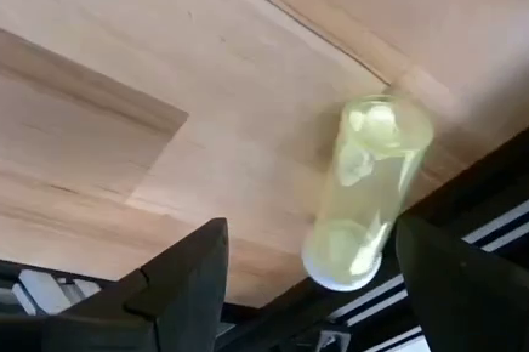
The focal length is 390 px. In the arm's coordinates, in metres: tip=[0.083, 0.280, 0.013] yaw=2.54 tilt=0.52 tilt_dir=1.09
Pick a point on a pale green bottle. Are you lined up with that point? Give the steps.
Pale green bottle: at (363, 189)
Going straight down, the gripper lands at: (312, 175)
Offset right in the picture ≈ 0.013 m
Offset up in the picture ≈ 0.004 m
Picture right, in the arm's axes = (cos(yaw), sin(yaw)) = (cos(2.54), sin(2.54)) = (-0.824, 0.566)
Picture up, in the arm's axes = (-sin(yaw), cos(yaw)) = (-0.566, -0.824)
Move = offset right · picture right + offset up · picture up = 0.013 · (-0.824, 0.566) + 0.004 · (-0.566, -0.824) = (-0.013, 0.004) m
Goal = tip + move = (0.083, 0.280) + (-0.013, 0.004) = (0.070, 0.284) m
Distance to move = √((-0.013)² + 0.004²) = 0.014 m
Lined up (within 0.02 m)? 0.014 < 0.02, so yes
